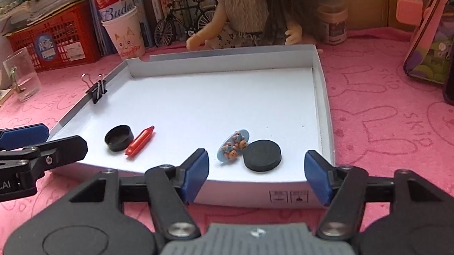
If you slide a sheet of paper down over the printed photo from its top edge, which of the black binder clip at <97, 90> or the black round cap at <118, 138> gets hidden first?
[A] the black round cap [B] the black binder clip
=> [B]
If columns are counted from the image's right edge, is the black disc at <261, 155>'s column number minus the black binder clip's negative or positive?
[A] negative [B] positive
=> [A]
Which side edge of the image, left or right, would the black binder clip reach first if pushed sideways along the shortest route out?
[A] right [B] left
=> [B]
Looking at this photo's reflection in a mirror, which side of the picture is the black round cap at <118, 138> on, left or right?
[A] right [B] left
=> [A]
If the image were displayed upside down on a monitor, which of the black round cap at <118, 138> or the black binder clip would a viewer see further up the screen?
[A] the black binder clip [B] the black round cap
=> [B]
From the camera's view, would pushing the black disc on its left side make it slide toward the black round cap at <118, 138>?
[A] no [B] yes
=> [A]
